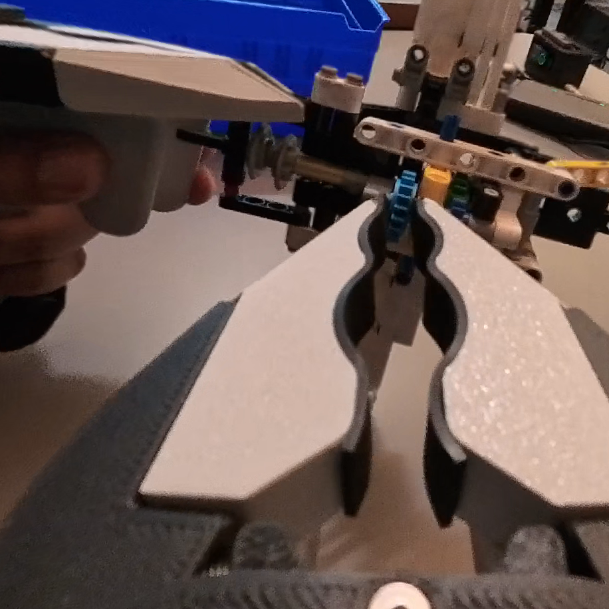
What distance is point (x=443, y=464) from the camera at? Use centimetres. Its depth is about 7.4 centimetres.
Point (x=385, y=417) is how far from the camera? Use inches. Approximately 9.9 inches.
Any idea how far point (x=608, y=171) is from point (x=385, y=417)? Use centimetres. Close to 15.1 centimetres.
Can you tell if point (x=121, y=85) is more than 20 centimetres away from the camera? No.
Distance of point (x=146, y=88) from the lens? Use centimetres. Its depth is about 14.8 centimetres.
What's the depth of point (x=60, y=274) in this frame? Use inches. It's 8.8 inches away.
